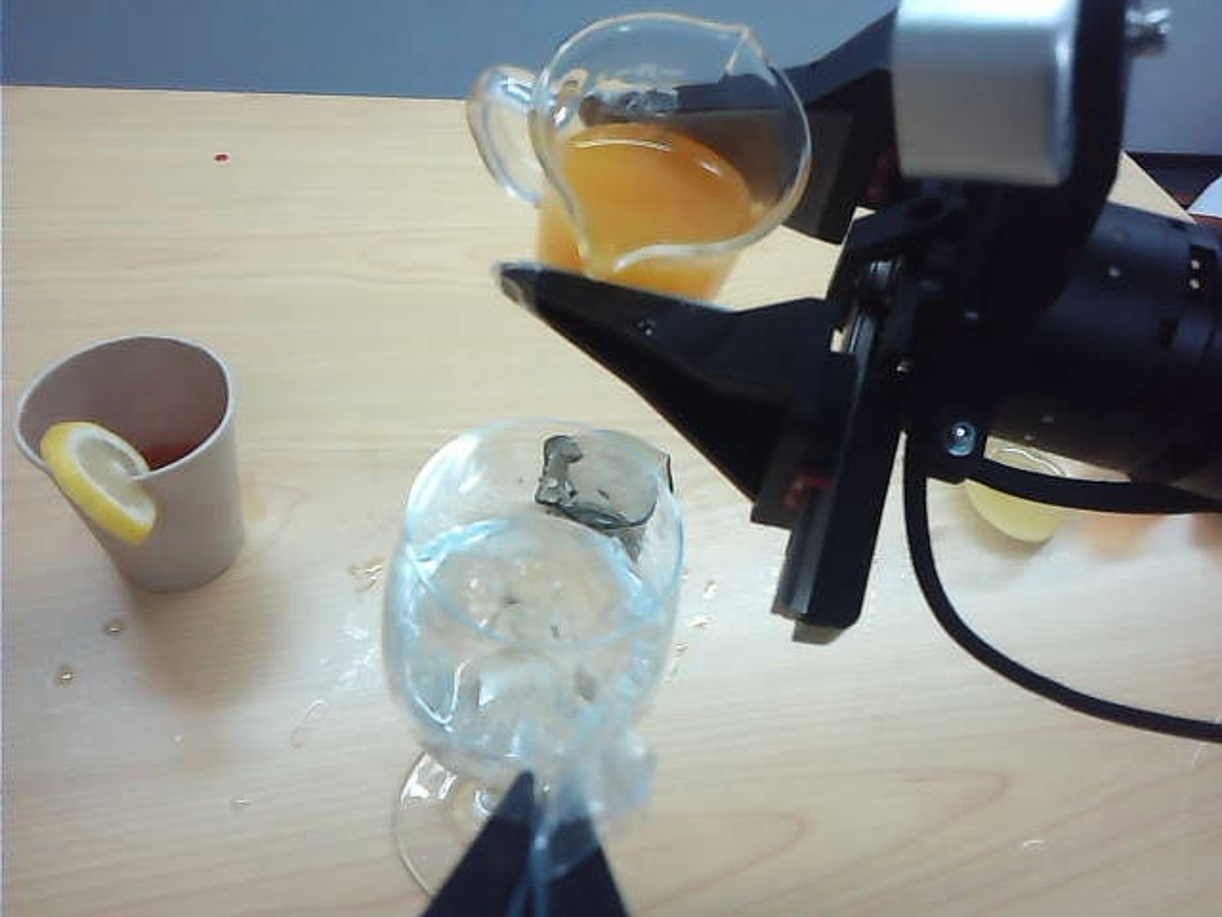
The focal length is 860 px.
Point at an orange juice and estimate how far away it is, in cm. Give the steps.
Position in the image: (646, 186)
Endpoints: (567, 186), (742, 232)
Size in the image = √((742 − 567)² + (232 − 186)²) = 181 px
Real size ≈ 4.1 cm
Distance = focal length × real size ÷ size in the image = 860 × 4.1 ÷ 181 = 19.5 cm
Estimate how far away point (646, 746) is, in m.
0.379
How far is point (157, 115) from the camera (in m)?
0.607
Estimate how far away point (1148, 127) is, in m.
2.462
